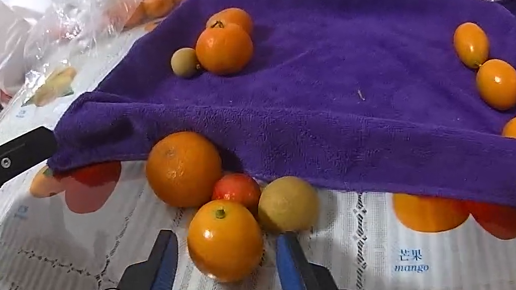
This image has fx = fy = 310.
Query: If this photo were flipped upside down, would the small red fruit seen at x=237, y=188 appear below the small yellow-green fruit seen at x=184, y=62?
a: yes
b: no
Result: b
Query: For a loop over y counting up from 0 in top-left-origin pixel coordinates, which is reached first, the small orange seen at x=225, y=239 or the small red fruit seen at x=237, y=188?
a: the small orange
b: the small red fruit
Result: b
